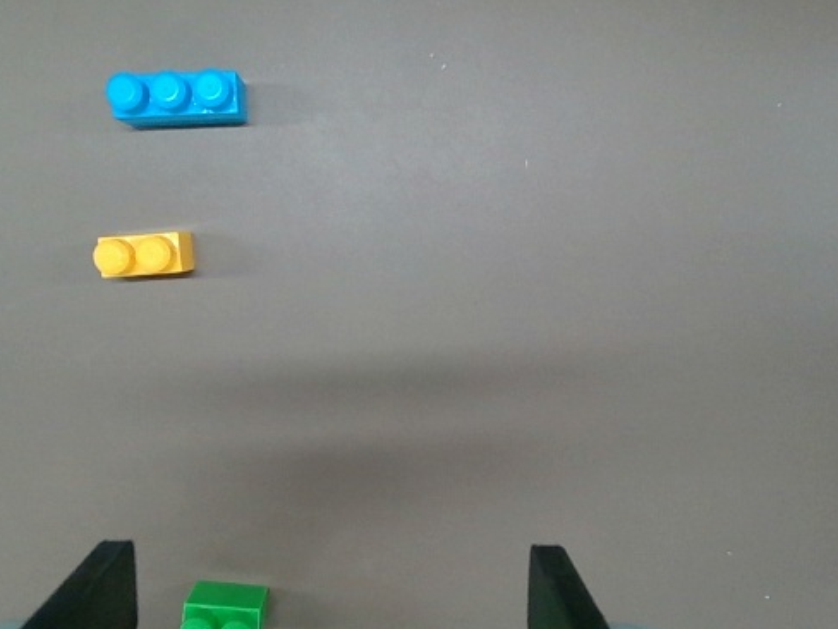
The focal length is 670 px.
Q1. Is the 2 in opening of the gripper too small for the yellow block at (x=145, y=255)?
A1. No.

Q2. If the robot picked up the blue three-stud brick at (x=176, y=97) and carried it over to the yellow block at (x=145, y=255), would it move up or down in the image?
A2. Down.

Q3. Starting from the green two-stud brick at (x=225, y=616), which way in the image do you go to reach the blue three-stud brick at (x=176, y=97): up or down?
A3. Up.

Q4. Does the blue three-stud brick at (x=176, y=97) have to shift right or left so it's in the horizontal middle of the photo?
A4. Right.

